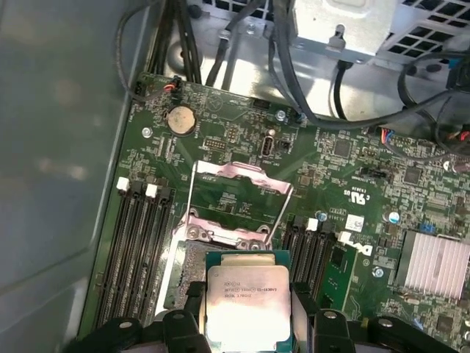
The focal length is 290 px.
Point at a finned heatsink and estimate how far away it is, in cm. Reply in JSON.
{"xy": [433, 262], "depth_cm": 21.2}
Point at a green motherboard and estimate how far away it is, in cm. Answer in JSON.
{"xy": [363, 191], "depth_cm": 22.2}
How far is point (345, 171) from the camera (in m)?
0.22
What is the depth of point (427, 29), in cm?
19.2
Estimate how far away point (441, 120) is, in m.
0.23
